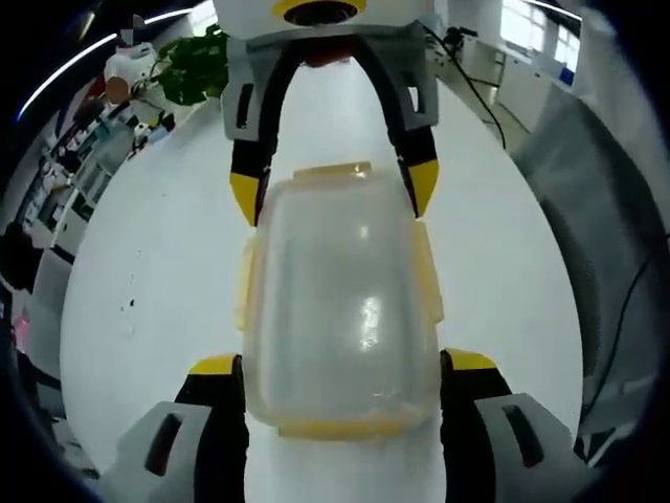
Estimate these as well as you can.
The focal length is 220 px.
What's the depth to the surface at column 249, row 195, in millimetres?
It's 135 mm away.
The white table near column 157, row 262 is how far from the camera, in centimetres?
Depth: 23.8 cm.
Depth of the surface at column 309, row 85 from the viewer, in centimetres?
Roughly 44.1 cm.
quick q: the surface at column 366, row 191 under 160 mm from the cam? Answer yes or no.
No.
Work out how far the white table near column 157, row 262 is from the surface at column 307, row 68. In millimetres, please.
approx 703 mm
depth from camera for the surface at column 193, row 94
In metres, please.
0.379 m.
